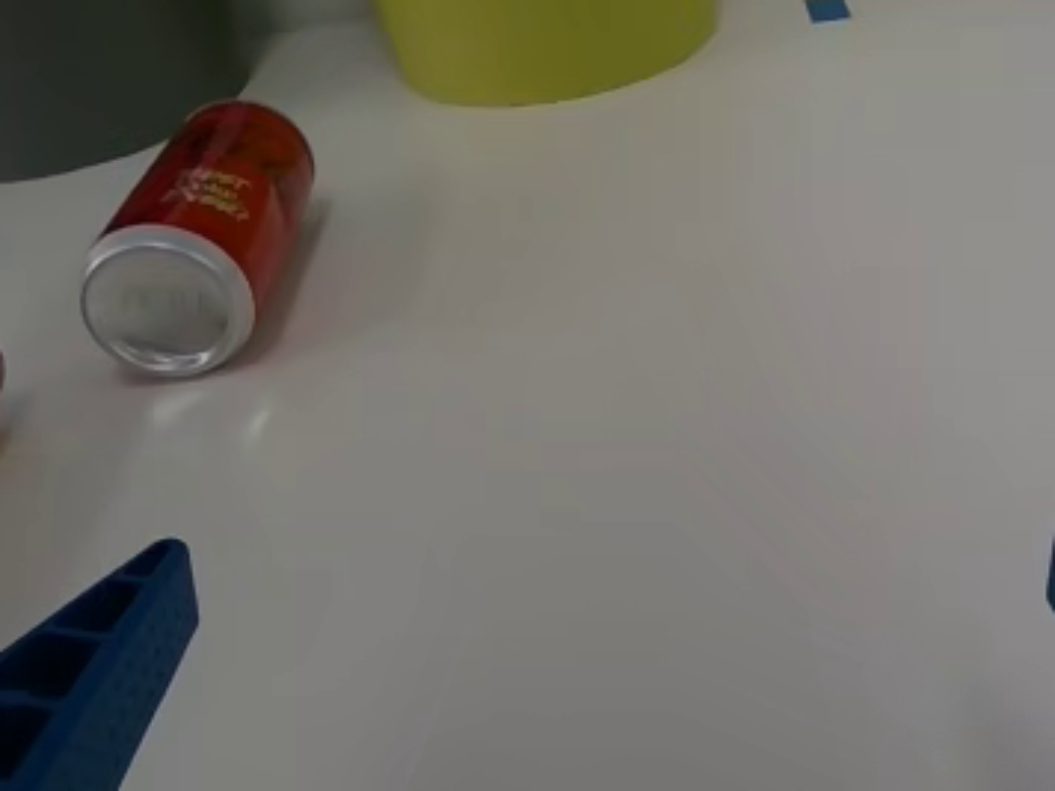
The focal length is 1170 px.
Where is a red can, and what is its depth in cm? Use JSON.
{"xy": [197, 253], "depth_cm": 33.4}
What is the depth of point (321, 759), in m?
0.227
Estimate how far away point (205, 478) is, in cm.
31.2
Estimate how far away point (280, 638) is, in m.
0.257
